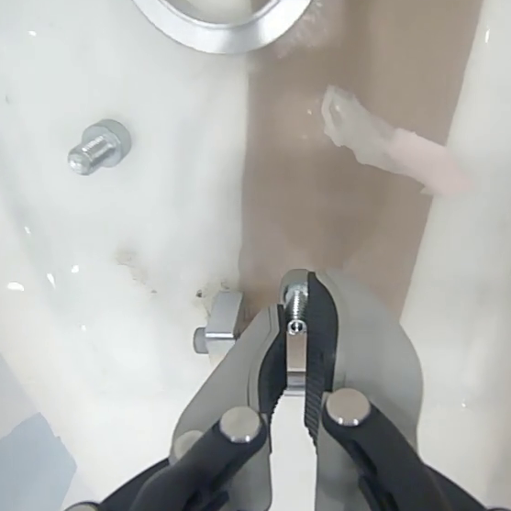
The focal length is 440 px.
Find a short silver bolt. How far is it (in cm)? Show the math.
Pixel: (100, 146)
Edge pixels: (88, 126), (108, 167)
Apparent size = √((108 - 88)² + (167 - 126)²) = 46 px
Physical size ≈ 1.3 cm
Distance = focal length × physical size / apparent size = 440 × 1.3 / 46 = 12.4 cm
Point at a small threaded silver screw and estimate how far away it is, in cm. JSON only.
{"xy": [294, 294], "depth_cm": 12.4}
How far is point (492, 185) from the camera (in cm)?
13.6
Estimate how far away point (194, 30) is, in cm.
10.5
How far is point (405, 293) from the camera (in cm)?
16.1
